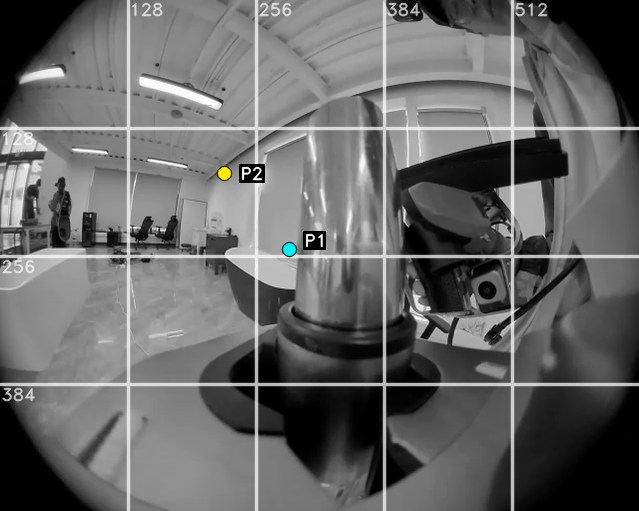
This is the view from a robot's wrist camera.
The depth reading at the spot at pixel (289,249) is 2.29 m.
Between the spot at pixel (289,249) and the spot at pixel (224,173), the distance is 3.65 m.
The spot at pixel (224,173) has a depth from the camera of 3.77 m.
